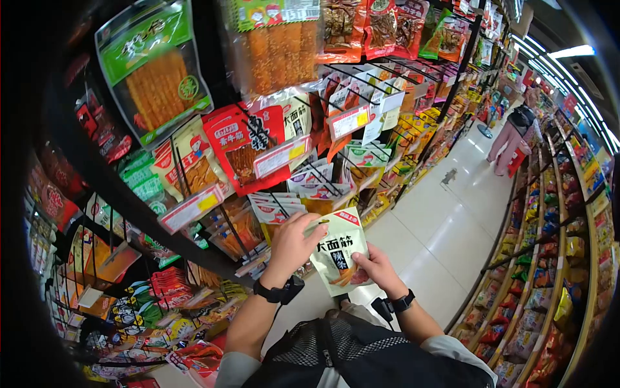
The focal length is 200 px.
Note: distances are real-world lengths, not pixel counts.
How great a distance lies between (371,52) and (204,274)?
877 mm

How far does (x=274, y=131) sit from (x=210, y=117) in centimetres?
16.7

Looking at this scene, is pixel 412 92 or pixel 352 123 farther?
pixel 412 92

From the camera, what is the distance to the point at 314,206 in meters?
0.775

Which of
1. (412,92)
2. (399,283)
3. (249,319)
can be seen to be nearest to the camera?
(249,319)

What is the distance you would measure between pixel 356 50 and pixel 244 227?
2.140 feet

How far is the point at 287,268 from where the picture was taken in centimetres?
34.0

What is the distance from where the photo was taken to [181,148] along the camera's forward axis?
1.159 ft

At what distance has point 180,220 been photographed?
8.78 inches

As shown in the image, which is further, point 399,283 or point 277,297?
point 399,283

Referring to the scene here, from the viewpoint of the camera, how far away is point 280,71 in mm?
269

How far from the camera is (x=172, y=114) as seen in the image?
0.799 ft

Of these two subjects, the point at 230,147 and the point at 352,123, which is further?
the point at 230,147

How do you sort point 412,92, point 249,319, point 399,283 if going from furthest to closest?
1. point 412,92
2. point 399,283
3. point 249,319

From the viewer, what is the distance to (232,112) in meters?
0.389

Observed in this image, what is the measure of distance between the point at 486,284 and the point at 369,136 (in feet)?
5.756

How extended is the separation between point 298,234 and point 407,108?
2.630 feet

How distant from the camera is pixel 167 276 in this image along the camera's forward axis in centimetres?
45.0

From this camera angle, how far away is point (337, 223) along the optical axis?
0.414 meters

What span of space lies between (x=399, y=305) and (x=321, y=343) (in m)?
0.216

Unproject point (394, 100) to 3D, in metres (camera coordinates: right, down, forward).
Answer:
(0.152, -0.211, 0.389)

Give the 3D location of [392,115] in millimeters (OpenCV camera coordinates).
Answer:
(252, -305, 684)

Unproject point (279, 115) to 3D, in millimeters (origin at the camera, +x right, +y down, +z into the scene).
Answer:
(-106, -181, 419)
